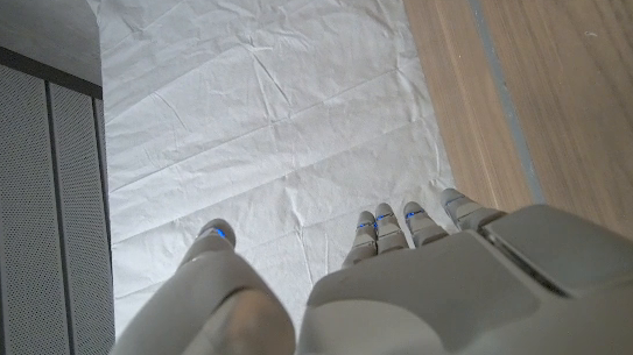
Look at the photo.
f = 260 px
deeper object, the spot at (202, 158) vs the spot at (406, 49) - the spot at (202, 158)
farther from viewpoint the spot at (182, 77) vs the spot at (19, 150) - the spot at (19, 150)
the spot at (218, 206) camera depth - 60.0 cm
